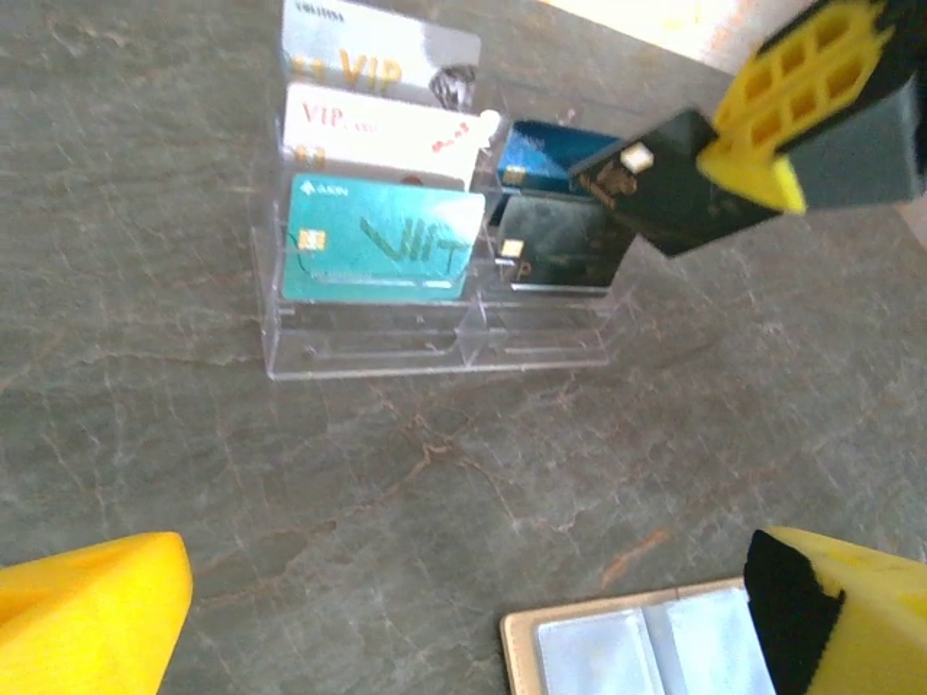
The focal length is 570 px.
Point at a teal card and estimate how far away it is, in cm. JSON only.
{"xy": [365, 239], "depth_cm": 24.5}
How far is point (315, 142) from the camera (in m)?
0.226
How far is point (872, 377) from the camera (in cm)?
45.9
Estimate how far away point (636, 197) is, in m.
0.233
